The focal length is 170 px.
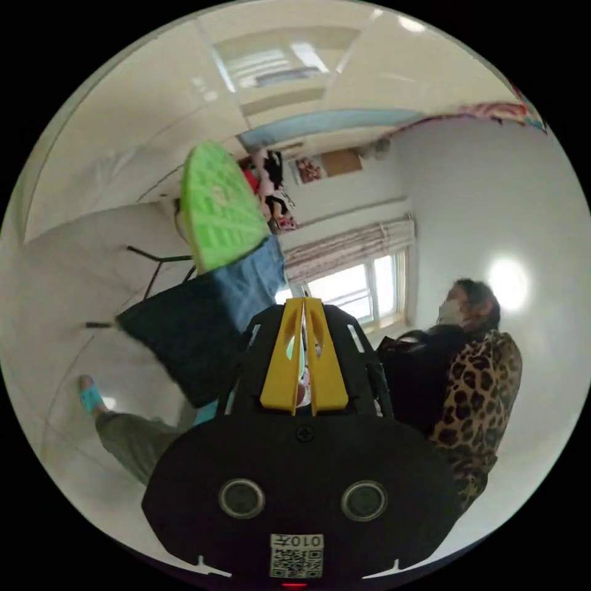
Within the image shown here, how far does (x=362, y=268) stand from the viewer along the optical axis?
11.355 feet

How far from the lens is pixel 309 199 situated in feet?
7.994

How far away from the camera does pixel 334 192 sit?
2415 mm

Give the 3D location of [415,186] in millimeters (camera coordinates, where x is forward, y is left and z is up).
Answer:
(2039, -1923, 1875)

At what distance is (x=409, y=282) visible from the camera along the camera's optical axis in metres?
3.477

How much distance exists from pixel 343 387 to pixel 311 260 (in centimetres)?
275.3

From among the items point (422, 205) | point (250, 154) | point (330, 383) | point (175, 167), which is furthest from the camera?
point (422, 205)

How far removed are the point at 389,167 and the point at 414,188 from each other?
1.850 ft

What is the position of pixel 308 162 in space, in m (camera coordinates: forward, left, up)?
(2.107, -0.157, 2.100)

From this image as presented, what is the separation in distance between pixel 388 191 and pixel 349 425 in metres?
3.462

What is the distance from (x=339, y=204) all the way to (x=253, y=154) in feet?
5.804

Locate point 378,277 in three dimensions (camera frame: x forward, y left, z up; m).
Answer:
(3.583, -1.794, 0.553)

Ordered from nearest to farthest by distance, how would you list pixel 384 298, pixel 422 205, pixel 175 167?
pixel 175 167 < pixel 422 205 < pixel 384 298

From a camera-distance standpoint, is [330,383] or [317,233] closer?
[330,383]

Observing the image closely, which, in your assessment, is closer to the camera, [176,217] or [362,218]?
[176,217]

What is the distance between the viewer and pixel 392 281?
145.18 inches

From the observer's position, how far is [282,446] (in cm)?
4.3

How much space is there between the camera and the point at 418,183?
191.1 centimetres

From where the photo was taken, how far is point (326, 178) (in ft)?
7.495

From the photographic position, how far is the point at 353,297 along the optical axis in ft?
12.483

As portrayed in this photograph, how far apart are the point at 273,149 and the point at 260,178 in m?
0.336

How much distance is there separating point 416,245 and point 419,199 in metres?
0.941

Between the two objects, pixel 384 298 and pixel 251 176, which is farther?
pixel 384 298
